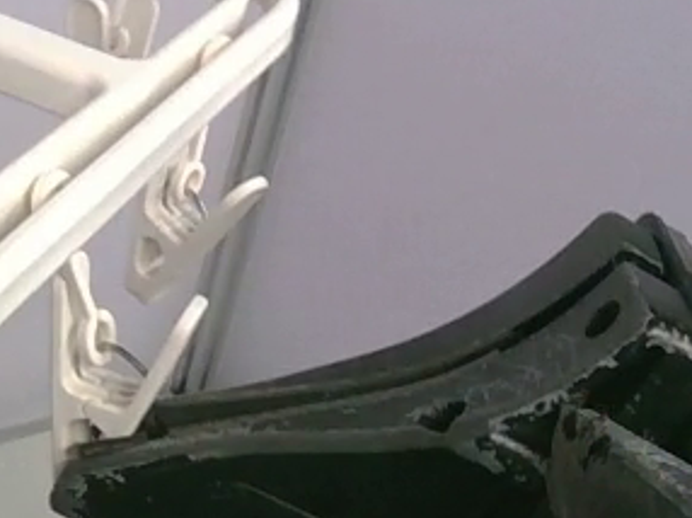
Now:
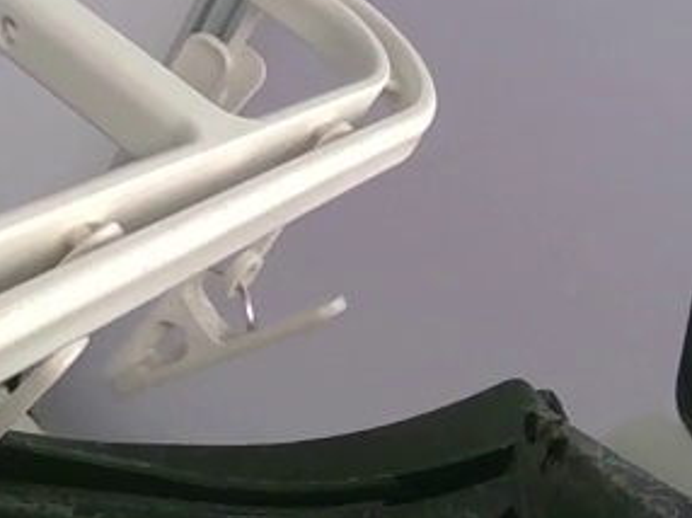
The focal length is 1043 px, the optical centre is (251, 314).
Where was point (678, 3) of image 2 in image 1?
out of view
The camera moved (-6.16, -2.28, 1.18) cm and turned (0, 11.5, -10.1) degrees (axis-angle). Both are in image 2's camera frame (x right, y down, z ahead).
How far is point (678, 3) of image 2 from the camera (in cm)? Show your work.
In image 1: out of view, so can't triangulate
Depth by eye ≈ 69.4 cm
